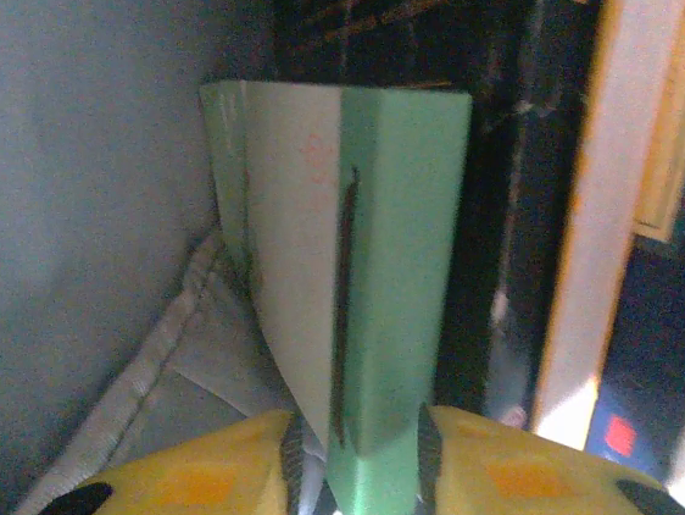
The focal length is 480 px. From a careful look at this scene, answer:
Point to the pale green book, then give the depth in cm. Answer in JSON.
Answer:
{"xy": [386, 275], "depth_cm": 8.6}

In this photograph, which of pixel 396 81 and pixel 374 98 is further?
pixel 396 81

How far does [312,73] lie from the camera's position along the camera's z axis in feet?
0.534

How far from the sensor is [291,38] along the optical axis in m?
0.182

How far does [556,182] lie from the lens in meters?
0.082

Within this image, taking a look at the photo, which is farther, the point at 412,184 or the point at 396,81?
the point at 396,81

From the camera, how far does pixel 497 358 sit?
3.53 inches

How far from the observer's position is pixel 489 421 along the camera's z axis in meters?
0.080

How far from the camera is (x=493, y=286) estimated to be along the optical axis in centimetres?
8.6

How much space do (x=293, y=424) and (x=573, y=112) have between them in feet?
0.231

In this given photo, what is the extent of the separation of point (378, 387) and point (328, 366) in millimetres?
18

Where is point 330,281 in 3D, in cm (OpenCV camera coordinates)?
(-0.2, 0.5, 10.3)

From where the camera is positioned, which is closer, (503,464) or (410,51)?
(503,464)

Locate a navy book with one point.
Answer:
(679, 324)

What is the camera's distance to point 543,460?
2.69 inches

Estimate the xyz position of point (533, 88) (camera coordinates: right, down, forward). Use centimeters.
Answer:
(3.0, -2.7, 7.5)

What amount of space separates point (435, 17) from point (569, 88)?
0.033 m

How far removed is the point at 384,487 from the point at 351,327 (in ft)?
0.123

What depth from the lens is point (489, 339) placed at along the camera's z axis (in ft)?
0.290
